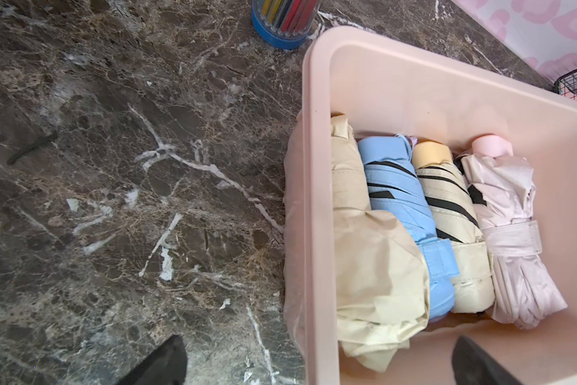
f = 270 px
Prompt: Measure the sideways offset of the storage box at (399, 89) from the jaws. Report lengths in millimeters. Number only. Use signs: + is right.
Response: 62

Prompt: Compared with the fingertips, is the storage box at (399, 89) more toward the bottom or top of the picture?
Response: top

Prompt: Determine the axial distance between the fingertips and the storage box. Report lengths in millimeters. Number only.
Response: 160

